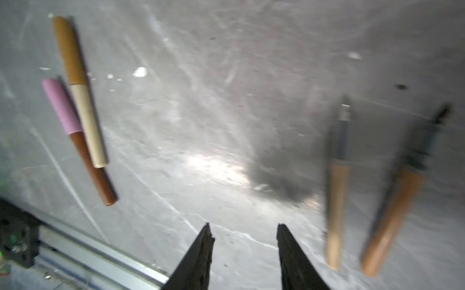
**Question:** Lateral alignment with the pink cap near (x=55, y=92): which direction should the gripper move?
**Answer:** left

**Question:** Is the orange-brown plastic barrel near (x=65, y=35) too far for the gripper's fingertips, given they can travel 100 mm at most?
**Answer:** yes

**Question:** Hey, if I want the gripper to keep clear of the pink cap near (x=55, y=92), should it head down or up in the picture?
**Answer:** down

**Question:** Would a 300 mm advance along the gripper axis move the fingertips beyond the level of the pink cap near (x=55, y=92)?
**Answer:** yes

